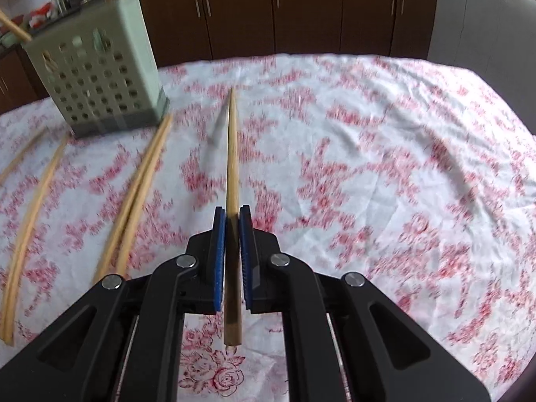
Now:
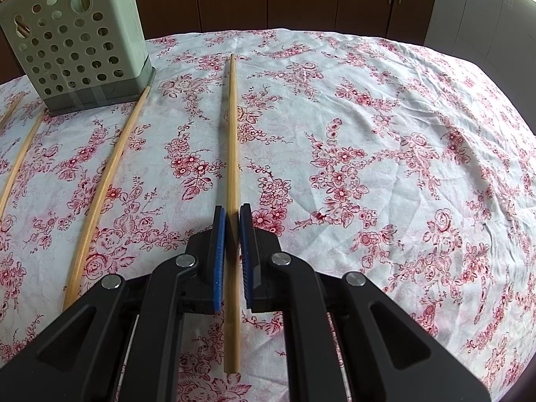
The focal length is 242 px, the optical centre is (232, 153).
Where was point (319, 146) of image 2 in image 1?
[307, 163]
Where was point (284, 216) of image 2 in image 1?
[274, 221]
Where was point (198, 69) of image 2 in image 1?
[206, 97]
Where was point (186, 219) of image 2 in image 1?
[196, 224]
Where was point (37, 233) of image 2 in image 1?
[70, 238]
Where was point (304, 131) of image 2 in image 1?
[295, 150]
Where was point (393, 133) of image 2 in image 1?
[377, 147]
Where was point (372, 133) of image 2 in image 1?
[356, 150]
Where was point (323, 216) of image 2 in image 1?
[307, 220]
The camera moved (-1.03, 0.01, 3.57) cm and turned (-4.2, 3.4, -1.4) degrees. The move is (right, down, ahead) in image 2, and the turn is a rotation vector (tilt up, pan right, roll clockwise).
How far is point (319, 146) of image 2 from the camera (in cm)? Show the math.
In image 1: (307, 163)
Lens distortion: small
Without the rotation = (307, 163) rotated by (4.2, -3.4, 1.4) degrees = (291, 147)
Parallax in x = 291 − 319 = -28 px
Pixels from centre = 291 − 232 = 59 px
Depth = (focal length × move right − pixels from centre × move ahead) / parallax = (242 × (-1.03) − 59 × 3.57) / (-28) = (-249.26 − 210.63) / (-28) = -459.89 / (-28) = 16.4 cm
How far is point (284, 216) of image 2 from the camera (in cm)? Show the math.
In image 1: (274, 221)
Lens distortion: small
Without the rotation = (274, 221) rotated by (4.2, -3.4, 1.4) degrees = (257, 203)
Parallax in x = 257 − 284 = -27 px
Pixels from centre = 257 − 232 = 25 px
Depth = (focal length × move right − pixels from centre × move ahead) / parallax = (242 × (-1.03) − 25 × 3.57) / (-27) = (-249.26 − 89.25) / (-27) = -338.51 / (-27) = 12.5 cm
